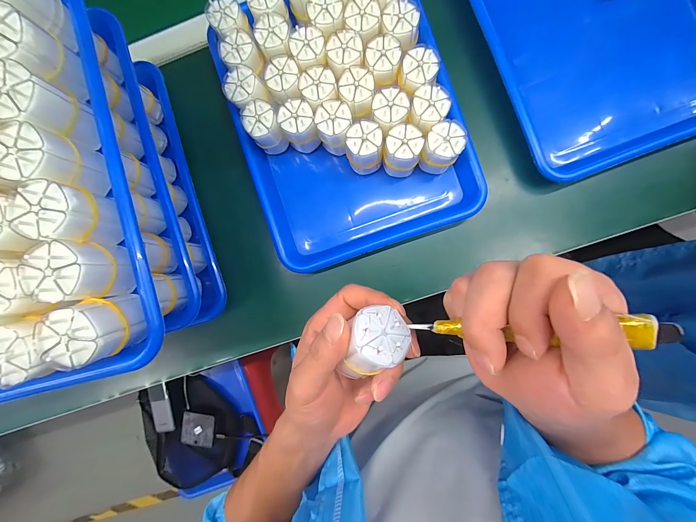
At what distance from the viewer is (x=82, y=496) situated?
1417 millimetres

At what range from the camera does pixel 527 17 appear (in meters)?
0.386

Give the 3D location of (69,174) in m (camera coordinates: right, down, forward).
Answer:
(-0.191, -0.059, 0.202)

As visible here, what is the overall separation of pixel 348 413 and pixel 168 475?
68.3 centimetres

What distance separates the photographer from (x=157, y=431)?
689 mm

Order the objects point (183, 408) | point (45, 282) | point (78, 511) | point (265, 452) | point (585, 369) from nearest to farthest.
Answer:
point (585, 369) < point (45, 282) < point (265, 452) < point (183, 408) < point (78, 511)

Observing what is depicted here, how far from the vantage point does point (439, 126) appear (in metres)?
0.294

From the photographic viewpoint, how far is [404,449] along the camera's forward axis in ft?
0.963

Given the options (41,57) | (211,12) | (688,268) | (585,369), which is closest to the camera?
(585,369)

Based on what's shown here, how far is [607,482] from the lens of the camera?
220mm

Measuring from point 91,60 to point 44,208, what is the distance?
124mm

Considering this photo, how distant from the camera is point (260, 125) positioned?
31.3cm

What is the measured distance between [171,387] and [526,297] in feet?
2.605

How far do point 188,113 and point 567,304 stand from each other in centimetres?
46.2

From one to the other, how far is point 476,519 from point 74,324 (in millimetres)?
301

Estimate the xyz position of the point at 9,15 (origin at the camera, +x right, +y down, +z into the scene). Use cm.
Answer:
(-21.6, -15.7, 18.7)

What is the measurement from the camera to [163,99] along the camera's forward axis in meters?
0.360

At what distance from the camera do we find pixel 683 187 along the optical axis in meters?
0.337

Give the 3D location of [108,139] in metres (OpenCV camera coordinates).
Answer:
(-0.178, -0.090, 0.218)

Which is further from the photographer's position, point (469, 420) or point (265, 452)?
point (469, 420)

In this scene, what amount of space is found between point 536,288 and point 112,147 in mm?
290

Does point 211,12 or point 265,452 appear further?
point 211,12
